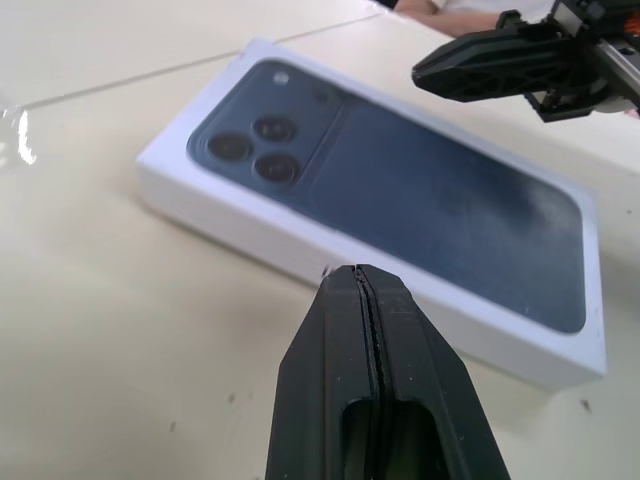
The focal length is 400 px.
<question>What's the camera's distance to the spot at (455, 360)?</question>
<answer>around 2.6 inches</answer>
<question>Determine whether the spot at (468, 285) is positioned at a distance of less than 10 inches from the camera.</question>
<answer>yes</answer>
<question>Need depth of the spot at (325, 183) from the camera.</question>
<answer>around 5.5 inches</answer>
